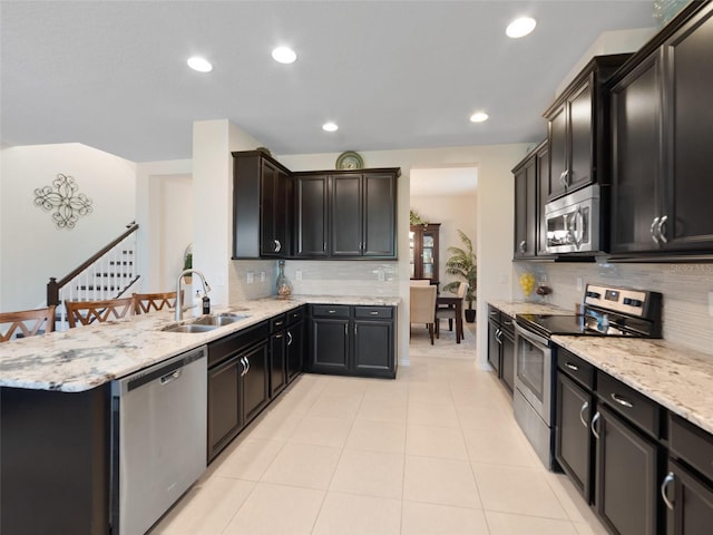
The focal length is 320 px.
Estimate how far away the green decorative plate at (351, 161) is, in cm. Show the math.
Edge pixels: (335, 162), (364, 162)
Real size ≈ 37.8 cm
Apparent size = 364 − 335 = 29 px
Distance from the camera = focal length × real size ÷ apparent size = 320 × 37.8 ÷ 29 = 417.1 cm
